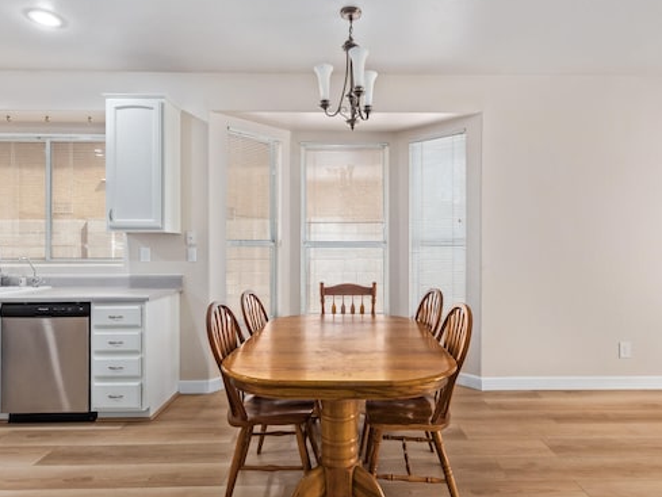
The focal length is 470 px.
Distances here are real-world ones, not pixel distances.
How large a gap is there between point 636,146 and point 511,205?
1094 mm

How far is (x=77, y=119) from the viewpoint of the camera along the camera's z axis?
3.86 metres

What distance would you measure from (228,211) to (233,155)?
48 centimetres

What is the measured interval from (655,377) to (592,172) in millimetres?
1699

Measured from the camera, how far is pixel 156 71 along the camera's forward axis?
3.68 meters

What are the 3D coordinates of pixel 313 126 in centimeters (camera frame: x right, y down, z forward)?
(-15, -108, 416)

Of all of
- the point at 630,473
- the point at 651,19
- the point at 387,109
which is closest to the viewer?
the point at 630,473

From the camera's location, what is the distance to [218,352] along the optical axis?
191cm

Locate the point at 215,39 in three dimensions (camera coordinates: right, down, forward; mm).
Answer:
(-753, -1368, 3110)

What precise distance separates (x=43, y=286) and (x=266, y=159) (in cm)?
202

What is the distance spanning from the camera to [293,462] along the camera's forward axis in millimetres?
2508

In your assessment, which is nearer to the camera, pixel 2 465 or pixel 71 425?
pixel 2 465

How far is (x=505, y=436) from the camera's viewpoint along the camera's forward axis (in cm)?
276

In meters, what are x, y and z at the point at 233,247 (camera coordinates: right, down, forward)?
(-0.80, -0.01, 3.92)

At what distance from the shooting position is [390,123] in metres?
4.04

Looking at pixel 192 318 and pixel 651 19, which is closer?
pixel 651 19

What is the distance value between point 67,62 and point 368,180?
2.57m

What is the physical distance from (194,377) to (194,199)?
139 cm

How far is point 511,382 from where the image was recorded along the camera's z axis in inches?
145

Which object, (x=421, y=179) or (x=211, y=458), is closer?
(x=211, y=458)

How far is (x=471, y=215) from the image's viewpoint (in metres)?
3.77

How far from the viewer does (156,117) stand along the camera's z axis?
3.36 meters

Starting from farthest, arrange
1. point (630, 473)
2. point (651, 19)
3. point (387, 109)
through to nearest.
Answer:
1. point (387, 109)
2. point (651, 19)
3. point (630, 473)
